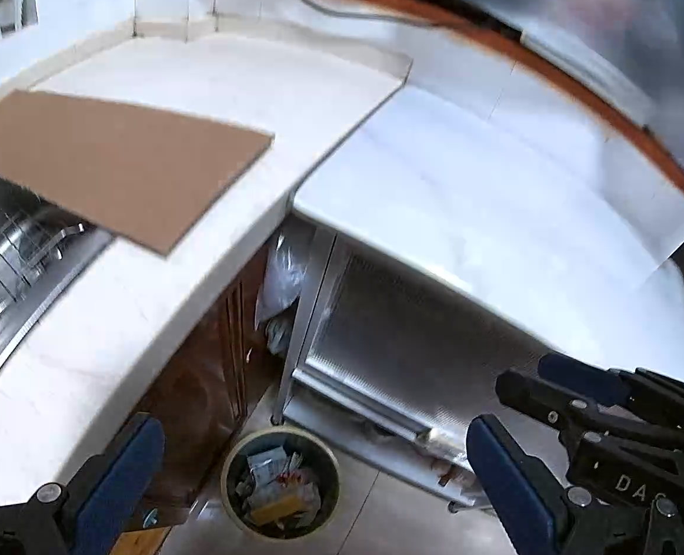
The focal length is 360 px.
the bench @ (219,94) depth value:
40 cm
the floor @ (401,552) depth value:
75 cm
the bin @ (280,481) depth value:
72 cm
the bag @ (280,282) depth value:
39 cm
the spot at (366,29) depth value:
51 cm
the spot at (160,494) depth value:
40 cm
